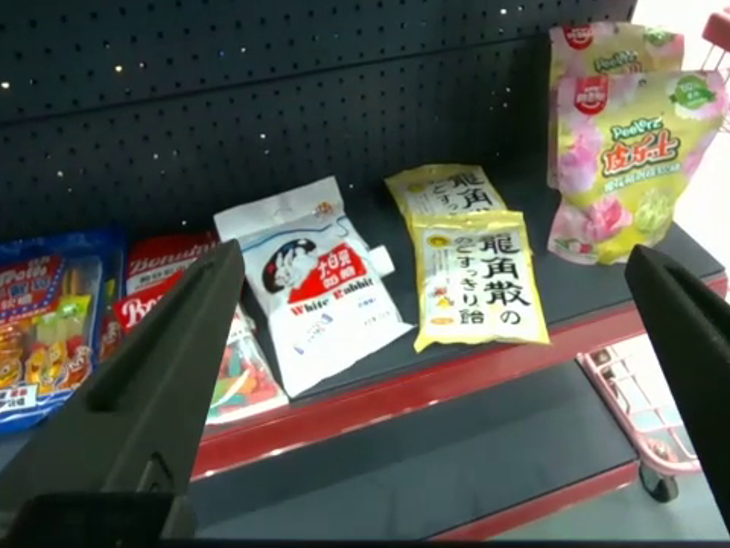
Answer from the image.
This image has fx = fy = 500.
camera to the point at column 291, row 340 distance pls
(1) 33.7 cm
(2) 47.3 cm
(2) 47.3 cm
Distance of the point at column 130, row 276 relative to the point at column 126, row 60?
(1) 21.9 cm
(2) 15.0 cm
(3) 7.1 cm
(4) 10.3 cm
(1) 21.9 cm
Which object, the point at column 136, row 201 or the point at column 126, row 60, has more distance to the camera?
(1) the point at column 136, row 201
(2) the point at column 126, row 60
(1) the point at column 136, row 201
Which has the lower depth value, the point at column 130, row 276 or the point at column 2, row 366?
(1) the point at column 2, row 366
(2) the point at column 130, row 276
(1) the point at column 2, row 366
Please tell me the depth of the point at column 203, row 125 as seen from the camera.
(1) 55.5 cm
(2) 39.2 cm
(1) 55.5 cm
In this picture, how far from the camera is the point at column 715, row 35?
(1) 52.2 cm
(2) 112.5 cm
(1) 52.2 cm
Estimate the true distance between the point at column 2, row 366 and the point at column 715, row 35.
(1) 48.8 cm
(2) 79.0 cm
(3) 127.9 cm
(2) 79.0 cm
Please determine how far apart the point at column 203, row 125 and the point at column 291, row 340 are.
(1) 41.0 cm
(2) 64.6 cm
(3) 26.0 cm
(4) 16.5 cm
(3) 26.0 cm
